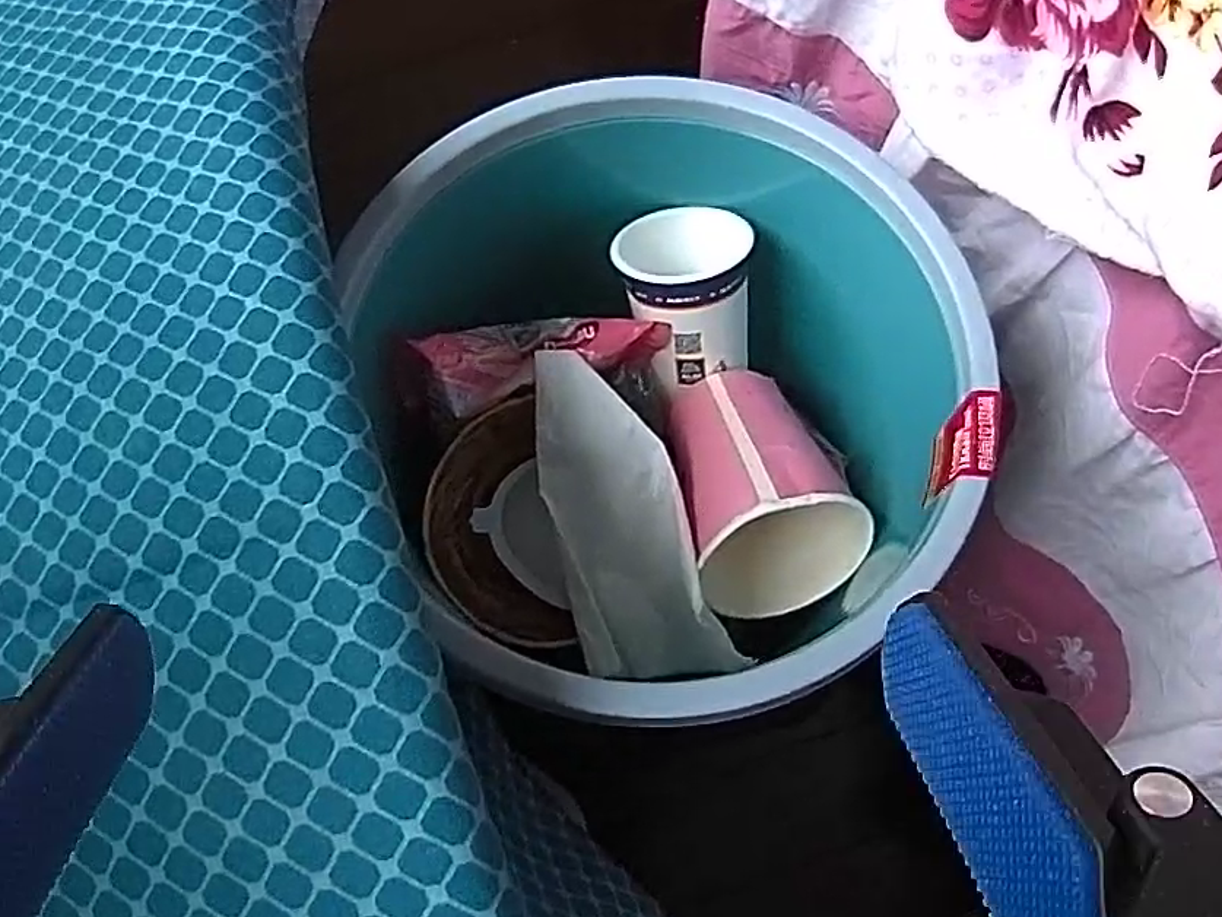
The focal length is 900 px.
The teal bin at (869, 323) stays where it is. Does the pink paper cup need to move up or down in the image to get there?
=> Up.
Which way along the image's horizontal axis does the teal bin at (869, 323) need to go to meet the white tissue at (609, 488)? Reply with left or right.
=> Left.
To get the white tissue onto the teal bin at (869, 323), is the required image direction down or up?
=> Up.
Is the measured width of the pink paper cup below 3 cm?
=> Nope.
